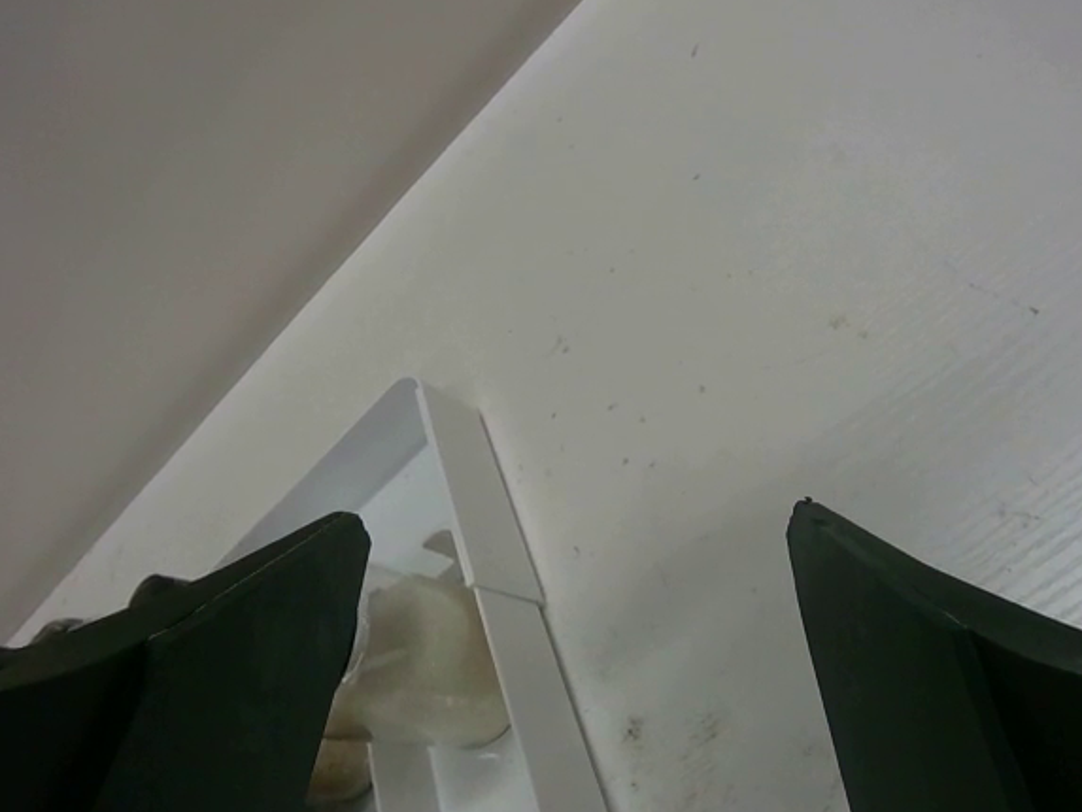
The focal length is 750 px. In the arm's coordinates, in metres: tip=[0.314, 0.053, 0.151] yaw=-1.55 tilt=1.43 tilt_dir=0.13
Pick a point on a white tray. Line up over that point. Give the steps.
White tray: pixel (514, 807)
Spot straight below the gripper: (843, 643)
Gap right in the picture ≈ -0.139 m
Gap up in the picture ≈ -0.042 m
Picture right, in the arm's axes = (cos(yaw), sin(yaw)) = (cos(-1.55), sin(-1.55)) = (0.021, -1.000)
Picture up, in the arm's axes = (-sin(yaw), cos(yaw)) = (1.000, 0.021)
Move = gap right · picture right + gap up · picture up = -0.139 · (0.021, -1.000) + (-0.042) · (1.000, 0.021) = (-0.045, 0.138) m
New position = tip + move = (0.314, 0.053) + (-0.045, 0.138) = (0.269, 0.191) m
Distance to move = √((-0.045)² + 0.138²) = 0.145 m
Lined up already (within 0.02 m)? 0.145 ≥ 0.02, so no
